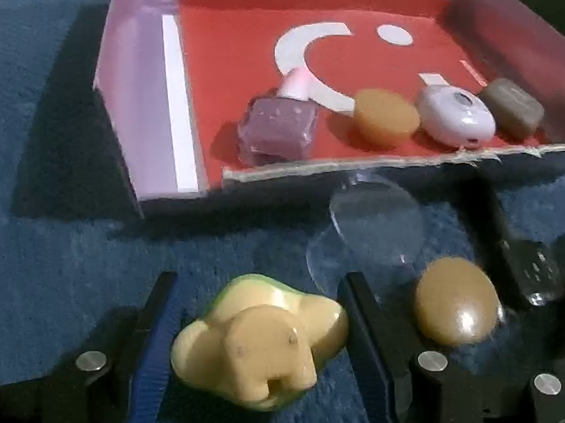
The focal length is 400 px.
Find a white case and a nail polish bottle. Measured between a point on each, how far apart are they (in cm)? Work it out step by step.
White case: pixel (456, 117), depth ≈ 20.9 cm
Nail polish bottle: pixel (279, 130), depth ≈ 17.9 cm
Offset across the image ≈ 10.4 cm
Depth offset = 20.9 − 17.9 = 3.0 cm
Distance = √(offset across the image² + depth offset²) = √(10.4² + 3.0²) = 10.8 cm
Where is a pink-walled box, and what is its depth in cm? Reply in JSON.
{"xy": [145, 91], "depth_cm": 22.3}
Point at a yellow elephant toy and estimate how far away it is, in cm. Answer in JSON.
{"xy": [257, 348], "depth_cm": 9.1}
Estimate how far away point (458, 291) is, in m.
0.138
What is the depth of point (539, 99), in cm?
27.4
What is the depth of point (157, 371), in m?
0.083
